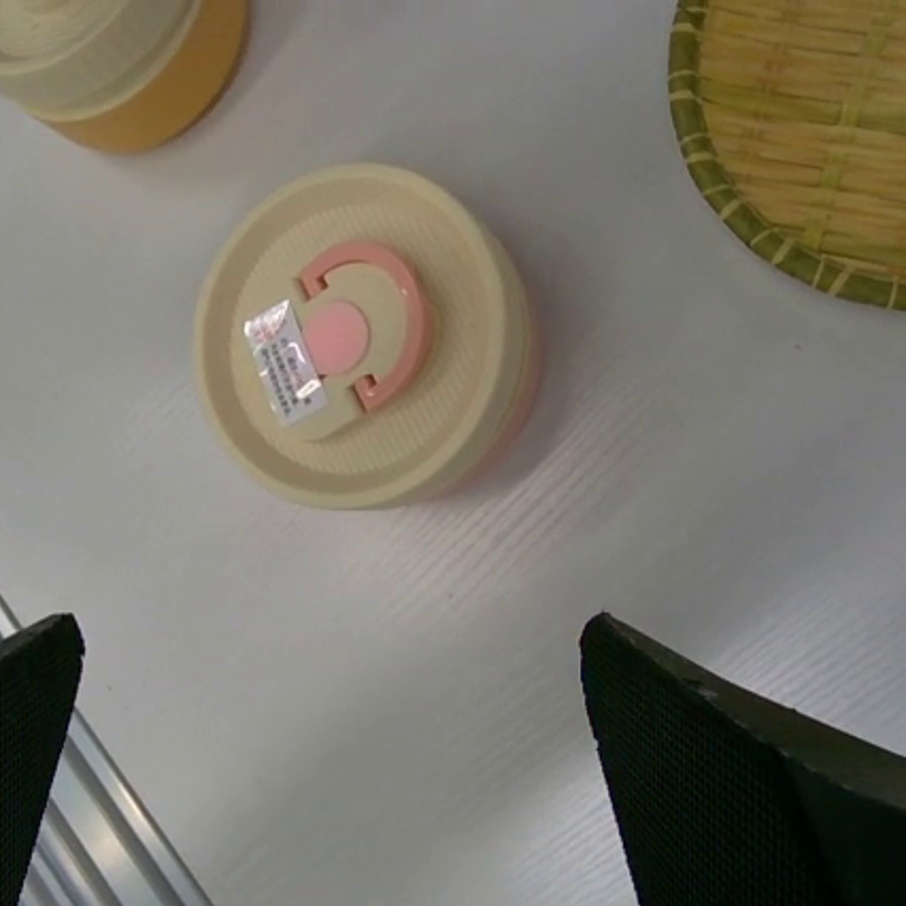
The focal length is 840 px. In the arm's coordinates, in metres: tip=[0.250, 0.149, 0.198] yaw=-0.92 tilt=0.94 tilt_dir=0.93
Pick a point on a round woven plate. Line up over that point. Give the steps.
Round woven plate: at (877, 149)
Going straight down, the gripper lands at: (503, 577)
Error right in the image ≈ 0.125 m
Error up in the image ≈ 0.142 m
Image right, in the arm's axes = (cos(yaw), sin(yaw)) = (cos(-0.92), sin(-0.92)) = (0.606, -0.796)
Image up, in the arm's axes = (-sin(yaw), cos(yaw)) = (0.796, 0.606)
Move = error right * image right + error up * image up = 0.125 * (0.606, -0.796) + 0.142 * (0.796, 0.606) = (0.189, -0.013) m
Goal = tip + move = (0.250, 0.149) + (0.189, -0.013) = (0.439, 0.136) m
Distance to move = sqrt(0.189^2 + (-0.013)^2) = 0.189 m
Lined up before moving (within 0.02 m)? 0.189 >= 0.02, so no
